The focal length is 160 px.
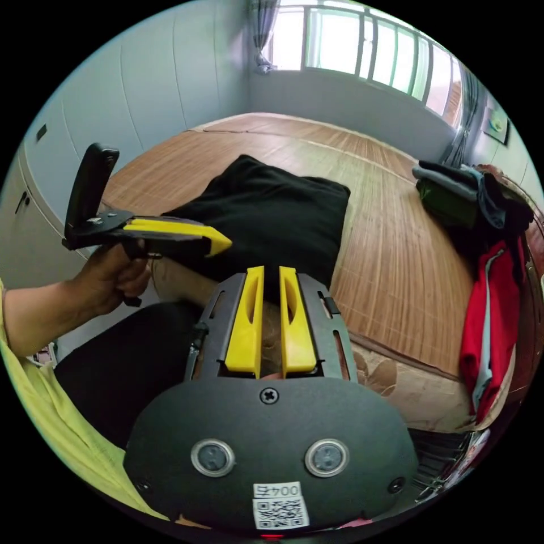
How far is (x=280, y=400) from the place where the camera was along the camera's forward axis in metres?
0.043

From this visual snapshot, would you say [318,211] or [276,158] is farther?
[276,158]

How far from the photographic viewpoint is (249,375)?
0.198 ft

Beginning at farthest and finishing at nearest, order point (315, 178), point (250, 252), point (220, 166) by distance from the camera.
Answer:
point (220, 166) → point (315, 178) → point (250, 252)

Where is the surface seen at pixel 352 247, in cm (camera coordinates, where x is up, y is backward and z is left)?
(5.5, -28.0, -16.1)

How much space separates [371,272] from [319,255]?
0.431 feet

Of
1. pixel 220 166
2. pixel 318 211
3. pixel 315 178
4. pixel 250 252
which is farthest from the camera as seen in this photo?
pixel 220 166

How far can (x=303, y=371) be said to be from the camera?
61mm

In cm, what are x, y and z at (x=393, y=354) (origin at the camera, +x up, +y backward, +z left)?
(-12.1, -18.2, -19.2)

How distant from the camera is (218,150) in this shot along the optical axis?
20.33 inches

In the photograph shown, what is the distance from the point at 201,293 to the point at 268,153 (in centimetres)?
55.5

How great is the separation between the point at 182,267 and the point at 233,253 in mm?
116

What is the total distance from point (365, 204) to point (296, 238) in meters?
0.300

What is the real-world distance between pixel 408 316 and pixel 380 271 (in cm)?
9.9

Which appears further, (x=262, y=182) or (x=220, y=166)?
(x=220, y=166)

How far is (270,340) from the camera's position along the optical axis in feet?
0.690

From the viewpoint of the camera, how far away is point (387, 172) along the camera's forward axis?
486 millimetres

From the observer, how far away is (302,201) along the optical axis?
264 millimetres

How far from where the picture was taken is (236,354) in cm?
6.4

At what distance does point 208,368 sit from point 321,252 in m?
0.190

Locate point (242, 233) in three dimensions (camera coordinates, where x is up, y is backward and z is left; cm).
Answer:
(5.9, -21.5, 3.9)

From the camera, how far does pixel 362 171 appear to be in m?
0.455

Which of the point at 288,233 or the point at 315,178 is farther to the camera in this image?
the point at 315,178
